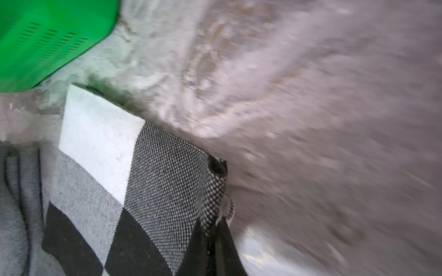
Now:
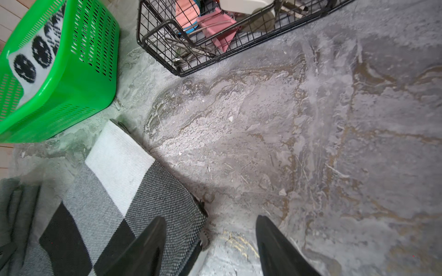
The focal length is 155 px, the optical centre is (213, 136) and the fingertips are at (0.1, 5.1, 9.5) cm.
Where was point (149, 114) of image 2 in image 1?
[192, 49]
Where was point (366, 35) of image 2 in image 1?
out of view
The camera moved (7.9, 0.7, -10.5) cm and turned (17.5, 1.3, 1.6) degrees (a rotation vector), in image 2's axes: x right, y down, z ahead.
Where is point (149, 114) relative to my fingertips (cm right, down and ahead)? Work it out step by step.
Match in image 1: (192, 49)
Lens distortion: small
Corrected for the turn = (192, 49) rotated by (-17.5, -1.3, -1.6) degrees = (189, 104)
Shift in x = 189 - 149 = 40 px
Pixels from centre = 189 - 213 = -24 px
Depth = (focal length · move right - pixels from centre · move ahead) / shift = (155 · 7.9 - (-24) · (-10.5)) / 40 = (1224.5 - 252) / 40 = 972.5 / 40 = 24.3 cm
Right of the camera ≈ -9.9 cm
Down from the camera ≈ -3.2 cm
From the fingertips = (right, down, depth) - fingertips = (-9.9, -3.2, 24.3) - (0.1, 5.1, 9.5) = (-10.0, -8.3, 14.8) cm
Is that point where the fingertips would close? no
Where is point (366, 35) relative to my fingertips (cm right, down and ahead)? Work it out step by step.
Match in image 1: out of view, so can't triangulate
Depth ≈ 13.8 cm
Right of the camera ≈ 13.7 cm
Down from the camera ≈ -8.4 cm
From the fingertips = (right, down, depth) - fingertips = (13.7, -8.4, 13.8) - (0.1, 5.1, 9.5) = (13.6, -13.5, 4.3) cm
Is that point where the fingertips would close? no
